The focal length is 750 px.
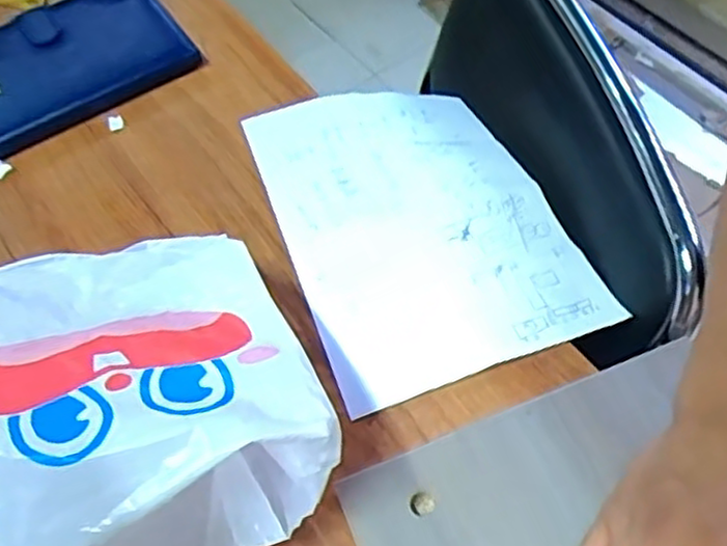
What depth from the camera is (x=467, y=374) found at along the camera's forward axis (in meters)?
0.499

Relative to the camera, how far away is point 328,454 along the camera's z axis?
15.45 inches

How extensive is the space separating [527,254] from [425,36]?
1343 millimetres

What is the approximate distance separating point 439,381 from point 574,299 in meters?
0.119

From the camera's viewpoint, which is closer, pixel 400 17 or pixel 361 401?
pixel 361 401

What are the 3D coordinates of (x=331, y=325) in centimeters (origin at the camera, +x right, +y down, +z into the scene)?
(-2.2, 3.7, 52.4)

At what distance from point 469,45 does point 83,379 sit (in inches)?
21.02

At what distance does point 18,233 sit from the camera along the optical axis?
23.77 inches

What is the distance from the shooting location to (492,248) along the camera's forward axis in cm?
56.3

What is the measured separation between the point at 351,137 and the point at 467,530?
1.100 feet

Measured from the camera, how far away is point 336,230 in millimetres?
571

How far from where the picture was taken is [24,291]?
45.1 cm

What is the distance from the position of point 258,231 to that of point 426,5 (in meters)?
1.376

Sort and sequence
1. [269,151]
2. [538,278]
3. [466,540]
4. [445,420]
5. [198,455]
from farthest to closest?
[269,151] > [538,278] > [445,420] > [466,540] > [198,455]

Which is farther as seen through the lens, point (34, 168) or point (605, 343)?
point (34, 168)

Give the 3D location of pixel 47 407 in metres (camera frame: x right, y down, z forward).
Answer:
(-0.153, 0.065, 0.367)

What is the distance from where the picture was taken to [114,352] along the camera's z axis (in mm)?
398

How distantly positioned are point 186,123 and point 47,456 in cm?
36.8

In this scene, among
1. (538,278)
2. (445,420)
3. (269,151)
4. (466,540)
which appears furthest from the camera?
(269,151)

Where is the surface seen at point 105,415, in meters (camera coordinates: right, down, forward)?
(-0.125, 0.069, 0.366)

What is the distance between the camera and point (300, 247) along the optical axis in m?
0.567

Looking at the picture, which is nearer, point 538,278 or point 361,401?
point 361,401

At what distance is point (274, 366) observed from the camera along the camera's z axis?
40.0cm
